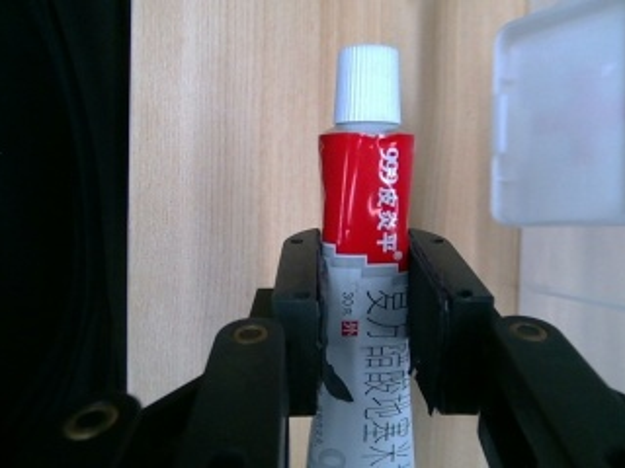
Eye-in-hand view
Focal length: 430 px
Estimate depth: the surface at (4, 369).
Answer: Approximately 199 mm.
Distance to the surface at (8, 53) exceeds distance to the surface at (543, 363) by how much?
Answer: The surface at (8, 53) sits 137 mm further back.
Let me check the distance from the surface at (295, 190) to the surface at (8, 53).
Answer: That's roughly 145 mm.
So how far away from us is the surface at (295, 190) in this picture?
Answer: About 191 mm.
The surface at (543, 363) is how far from the surface at (592, 156)?
Answer: Roughly 91 mm.
distance camera the surface at (131, 324)
Answer: The surface at (131, 324) sits about 187 mm away.
What's the z-distance of the surface at (592, 156) from the camera?
Answer: 123 mm.
Quick one: depth of the surface at (567, 160)?
Answer: 129 mm, roughly.
